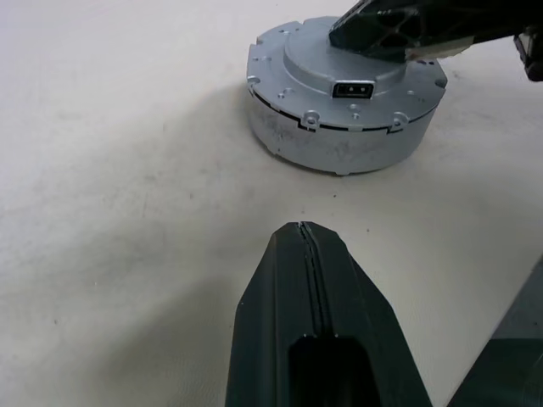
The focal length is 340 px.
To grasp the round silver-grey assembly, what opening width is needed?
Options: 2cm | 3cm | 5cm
5cm
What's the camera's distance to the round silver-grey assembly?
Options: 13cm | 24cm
13cm
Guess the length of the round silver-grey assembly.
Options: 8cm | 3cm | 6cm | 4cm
8cm
